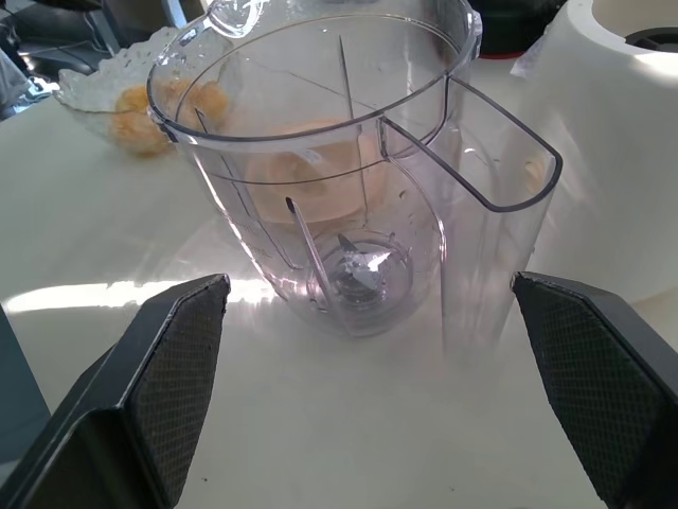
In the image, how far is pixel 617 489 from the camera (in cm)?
6.5

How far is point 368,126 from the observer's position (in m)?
0.12

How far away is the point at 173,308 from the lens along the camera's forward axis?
0.237 feet

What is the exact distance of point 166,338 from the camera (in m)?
0.07

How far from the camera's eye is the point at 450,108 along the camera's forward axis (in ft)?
0.44

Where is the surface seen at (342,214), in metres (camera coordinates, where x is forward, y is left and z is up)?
(0.156, -0.003, 0.015)

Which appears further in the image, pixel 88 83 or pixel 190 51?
pixel 88 83

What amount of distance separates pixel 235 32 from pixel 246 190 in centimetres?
10.1

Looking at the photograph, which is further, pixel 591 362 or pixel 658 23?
pixel 658 23

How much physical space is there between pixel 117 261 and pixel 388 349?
252mm

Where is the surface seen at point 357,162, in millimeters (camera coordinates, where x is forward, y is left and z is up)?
(132, -7, 29)

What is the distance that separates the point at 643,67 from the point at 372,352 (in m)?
0.20

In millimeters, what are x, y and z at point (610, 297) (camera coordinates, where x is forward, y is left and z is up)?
(75, -50, -8)

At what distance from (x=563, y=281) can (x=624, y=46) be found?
148 millimetres

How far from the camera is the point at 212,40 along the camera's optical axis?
0.20 meters

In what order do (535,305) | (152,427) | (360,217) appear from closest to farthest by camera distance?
(152,427), (535,305), (360,217)

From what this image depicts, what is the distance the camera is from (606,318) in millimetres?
70

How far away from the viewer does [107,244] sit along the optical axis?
38.2cm

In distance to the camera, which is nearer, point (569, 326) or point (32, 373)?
point (569, 326)

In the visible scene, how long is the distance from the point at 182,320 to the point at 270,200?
3.29 inches

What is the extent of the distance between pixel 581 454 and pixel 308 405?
0.666ft

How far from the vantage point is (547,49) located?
21.5 cm

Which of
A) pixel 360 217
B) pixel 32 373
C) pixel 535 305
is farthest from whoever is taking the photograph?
pixel 32 373
